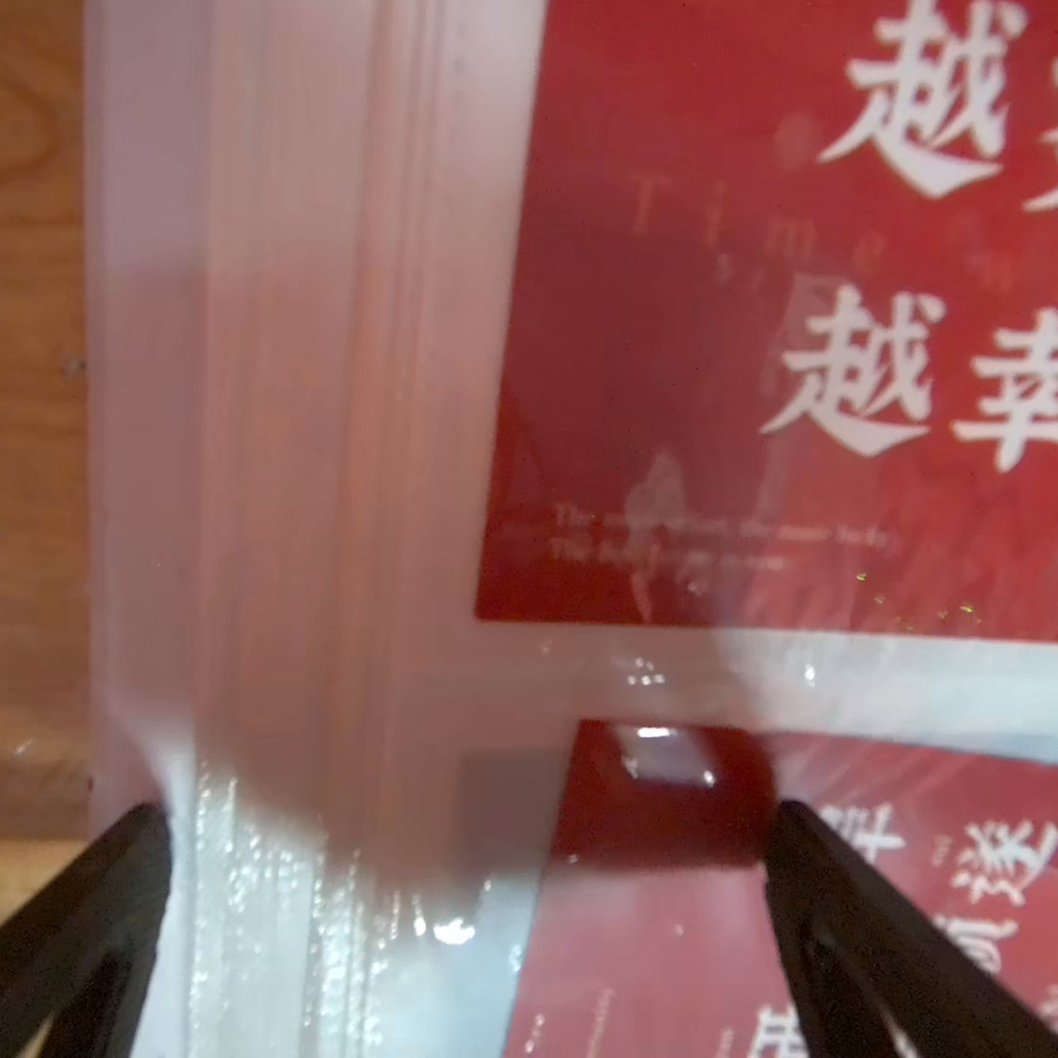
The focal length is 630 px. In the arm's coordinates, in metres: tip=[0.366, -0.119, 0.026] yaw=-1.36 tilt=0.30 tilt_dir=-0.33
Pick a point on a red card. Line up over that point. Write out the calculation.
Red card: pixel (930, 346)
Going straight down, the gripper lands at: (451, 810)
Error right in the image ≈ 0.062 m
Error up in the image ≈ 0.069 m
Image right, in the arm's axes = (cos(yaw), sin(yaw)) = (cos(-1.36), sin(-1.36)) = (0.209, -0.978)
Image up, in the arm's axes = (-sin(yaw), cos(yaw)) = (0.978, 0.209)
Move = error right × image right + error up × image up = 0.062 × (0.209, -0.978) + 0.069 × (0.978, 0.209) = (0.080, -0.046) m
Target = tip + move = (0.366, -0.119) + (0.080, -0.046) = (0.446, -0.165) m
Length of the move = √(0.080² + (-0.046)²) = 0.092 m
Lined up before the move (within 0.02 m)? 0.092 ≥ 0.02, so no
